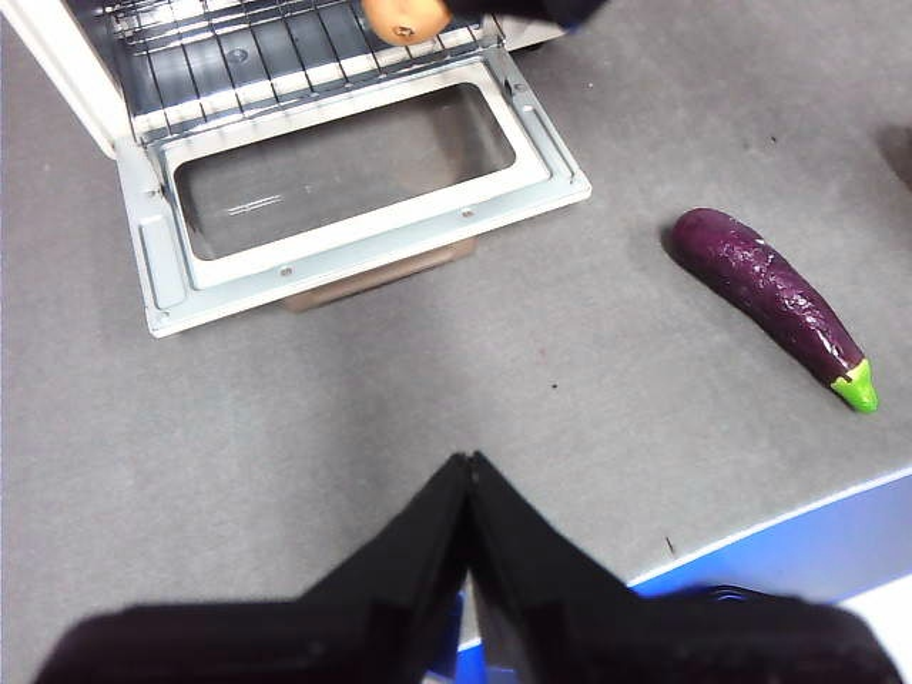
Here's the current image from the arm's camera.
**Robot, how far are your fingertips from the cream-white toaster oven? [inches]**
16.8 inches.

